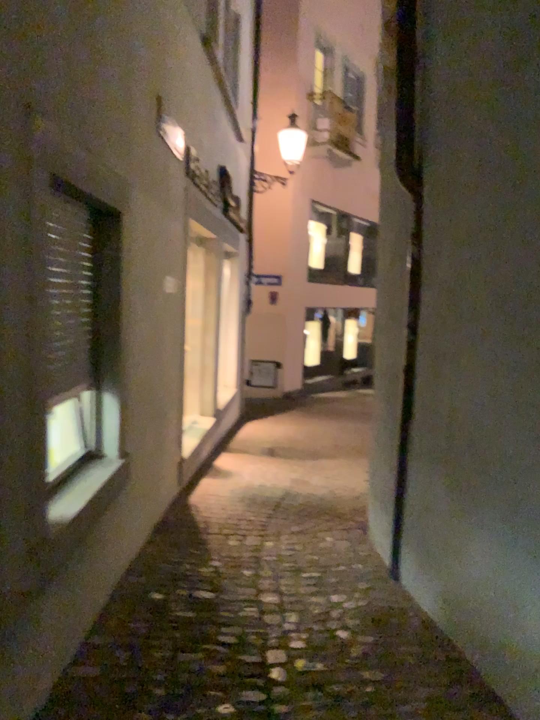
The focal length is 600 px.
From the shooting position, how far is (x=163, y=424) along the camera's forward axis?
4195 millimetres

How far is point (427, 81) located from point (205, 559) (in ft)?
8.80

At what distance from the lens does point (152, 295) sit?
145 inches

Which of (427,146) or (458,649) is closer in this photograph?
(458,649)

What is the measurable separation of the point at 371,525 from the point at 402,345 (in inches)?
39.7

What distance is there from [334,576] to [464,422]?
1.28 meters

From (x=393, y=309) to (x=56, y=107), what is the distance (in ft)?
6.25

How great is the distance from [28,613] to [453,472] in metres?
1.65

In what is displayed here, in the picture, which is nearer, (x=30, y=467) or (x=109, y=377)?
(x=30, y=467)

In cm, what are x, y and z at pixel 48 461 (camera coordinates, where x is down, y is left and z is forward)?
(47, 95, 259)

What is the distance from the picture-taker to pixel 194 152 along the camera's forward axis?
4914mm

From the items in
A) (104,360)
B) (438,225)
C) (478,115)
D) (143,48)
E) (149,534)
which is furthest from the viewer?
(149,534)

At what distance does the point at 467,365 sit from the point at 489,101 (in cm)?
96

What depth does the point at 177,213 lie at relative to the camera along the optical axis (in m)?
4.49

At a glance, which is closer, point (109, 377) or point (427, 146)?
point (427, 146)

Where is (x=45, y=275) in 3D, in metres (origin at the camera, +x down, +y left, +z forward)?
(-0.28, 0.82, 2.19)

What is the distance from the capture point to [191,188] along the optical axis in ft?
16.2

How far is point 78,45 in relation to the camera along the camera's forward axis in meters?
2.15

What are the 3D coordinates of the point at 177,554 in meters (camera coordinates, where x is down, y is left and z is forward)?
(1.14, 0.52, 3.40)

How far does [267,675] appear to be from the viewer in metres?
2.24

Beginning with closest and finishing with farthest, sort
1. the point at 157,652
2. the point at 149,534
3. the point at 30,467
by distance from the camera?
1. the point at 30,467
2. the point at 157,652
3. the point at 149,534

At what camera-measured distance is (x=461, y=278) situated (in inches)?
93.9

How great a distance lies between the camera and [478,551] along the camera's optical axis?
2.23 metres
